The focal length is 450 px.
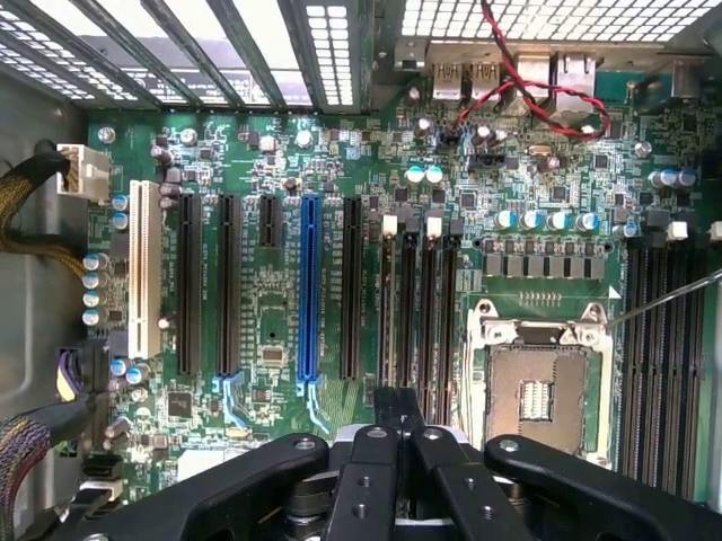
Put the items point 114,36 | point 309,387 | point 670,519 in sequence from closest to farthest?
1. point 670,519
2. point 114,36
3. point 309,387

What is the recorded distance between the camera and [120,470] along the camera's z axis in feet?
0.75

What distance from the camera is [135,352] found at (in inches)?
8.37

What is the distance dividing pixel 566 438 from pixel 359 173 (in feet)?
0.57

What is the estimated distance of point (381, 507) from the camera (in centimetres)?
7.6

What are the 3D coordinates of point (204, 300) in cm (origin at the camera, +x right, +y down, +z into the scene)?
(-8.0, 1.3, 22.7)

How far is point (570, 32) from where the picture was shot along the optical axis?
0.585 ft

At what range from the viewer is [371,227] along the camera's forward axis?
0.23 meters

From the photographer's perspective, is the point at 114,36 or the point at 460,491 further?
the point at 114,36

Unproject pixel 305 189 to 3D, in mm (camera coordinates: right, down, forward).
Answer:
(-28, -44, 225)

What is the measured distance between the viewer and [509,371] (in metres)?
0.23

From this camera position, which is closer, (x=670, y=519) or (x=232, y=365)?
(x=670, y=519)

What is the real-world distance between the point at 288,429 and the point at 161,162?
15.0 cm

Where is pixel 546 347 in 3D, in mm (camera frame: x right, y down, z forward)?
(95, 37, 225)

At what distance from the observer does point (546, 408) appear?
226 millimetres

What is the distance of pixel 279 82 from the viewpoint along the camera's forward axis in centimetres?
19.1

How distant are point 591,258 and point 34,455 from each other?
9.84 inches

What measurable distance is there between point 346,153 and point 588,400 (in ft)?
0.58

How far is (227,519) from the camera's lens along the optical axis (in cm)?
8.5

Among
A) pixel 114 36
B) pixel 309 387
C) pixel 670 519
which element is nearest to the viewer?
pixel 670 519

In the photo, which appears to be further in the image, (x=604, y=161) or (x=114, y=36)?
(x=604, y=161)

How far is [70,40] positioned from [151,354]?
0.449 ft

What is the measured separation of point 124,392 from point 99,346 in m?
0.03
